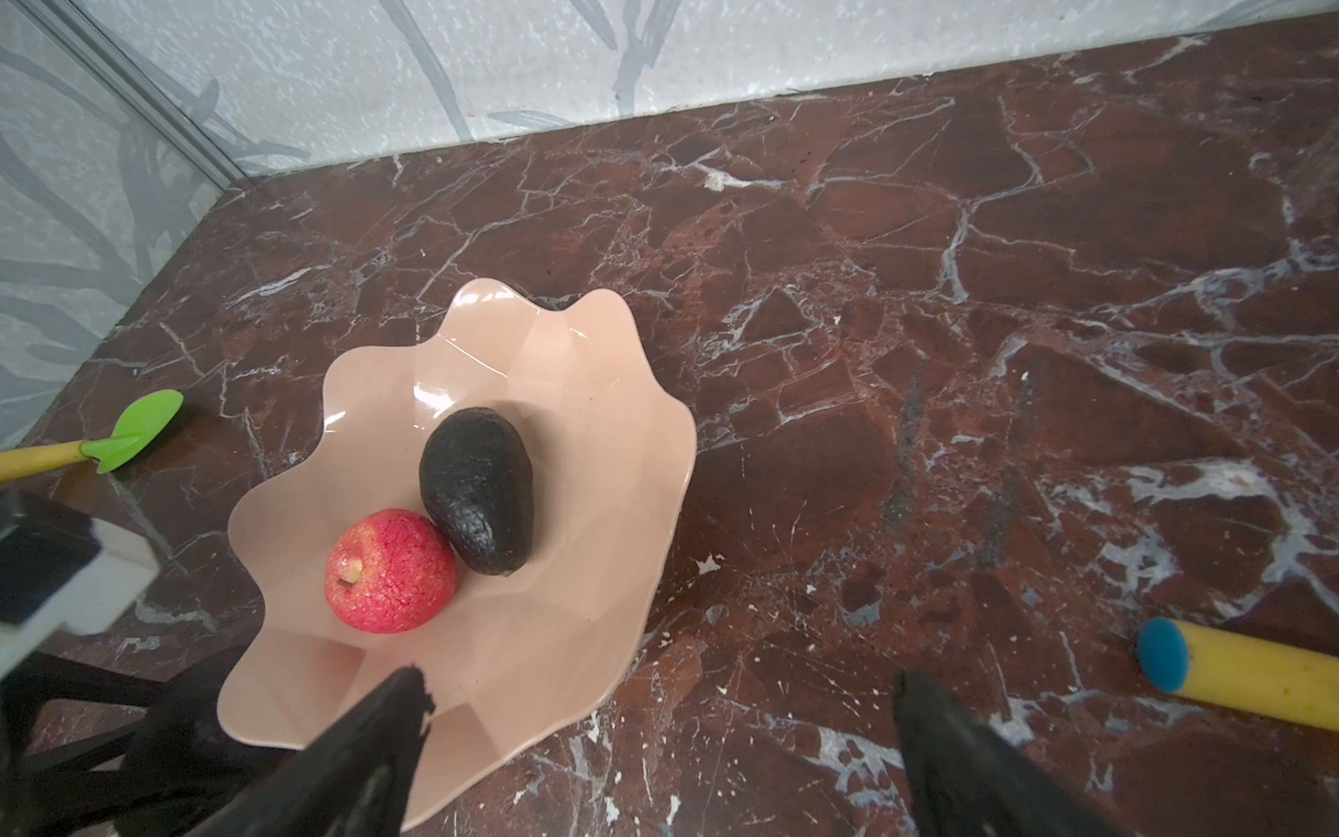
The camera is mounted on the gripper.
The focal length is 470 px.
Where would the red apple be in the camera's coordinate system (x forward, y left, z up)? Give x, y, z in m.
(0.227, 0.125, -0.063)
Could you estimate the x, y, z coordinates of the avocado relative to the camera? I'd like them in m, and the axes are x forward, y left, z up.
(0.244, 0.091, -0.027)
